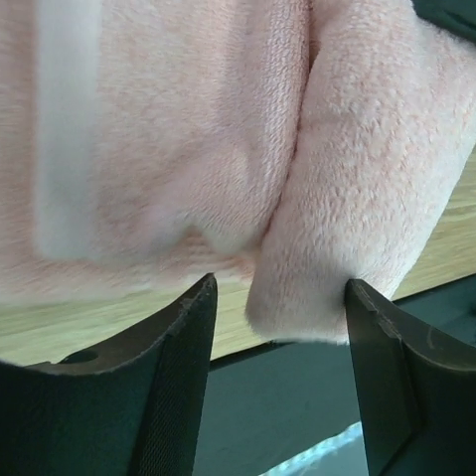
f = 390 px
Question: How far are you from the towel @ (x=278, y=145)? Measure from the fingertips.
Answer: 5 cm.

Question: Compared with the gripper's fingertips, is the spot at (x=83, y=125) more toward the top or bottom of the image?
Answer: Top.

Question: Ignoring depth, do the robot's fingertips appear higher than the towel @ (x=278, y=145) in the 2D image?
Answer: No.

